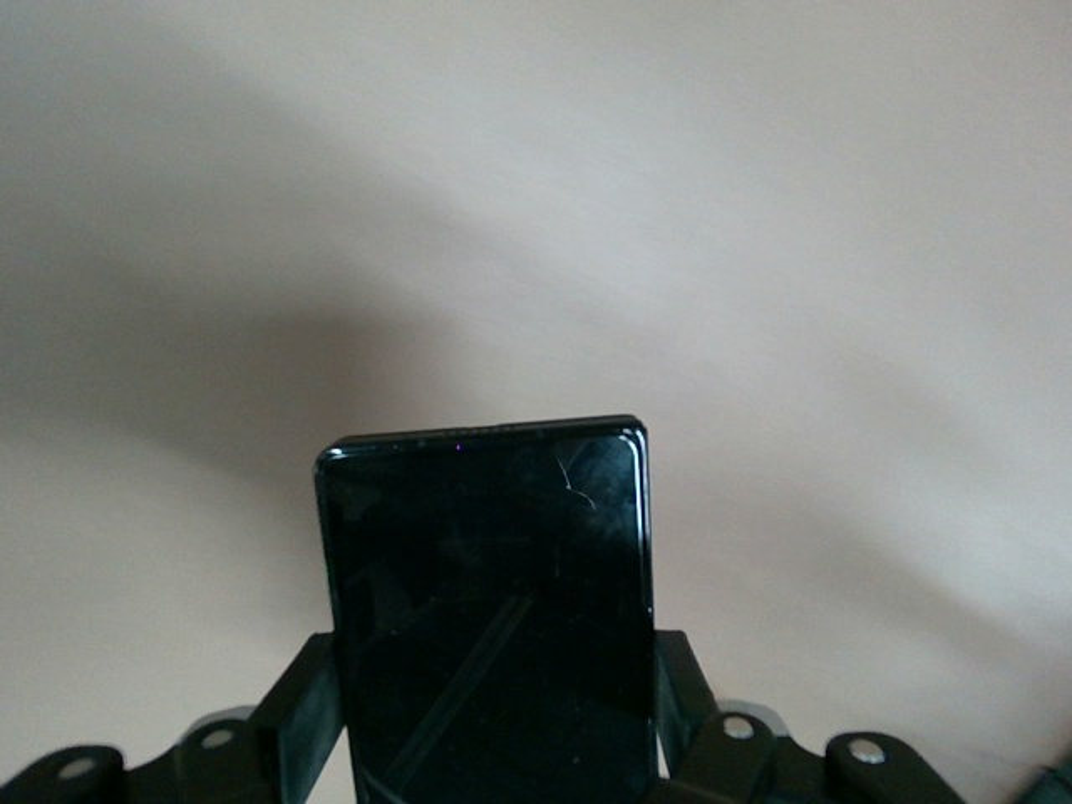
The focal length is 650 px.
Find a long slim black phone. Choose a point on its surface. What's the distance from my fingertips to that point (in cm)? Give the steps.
Where the fingertips would meet: at (500, 654), depth ~ 16.4 cm
Long slim black phone: at (489, 548), depth ~ 13.9 cm
Forward = object depth - fingertip depth = 13.9 - 16.4 = -2.5 cm
Right of the fingertips ~ -0.1 cm
Down from the fingertips ~ -3.3 cm
Distance = sqrt(forward**2 + right**2 + down**2) = sqrt((-2.5)**2 + (-0.1)**2 + (-3.3)**2) = 4.1 cm
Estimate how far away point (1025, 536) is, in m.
0.392
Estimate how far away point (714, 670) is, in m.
0.367
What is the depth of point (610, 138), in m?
0.262
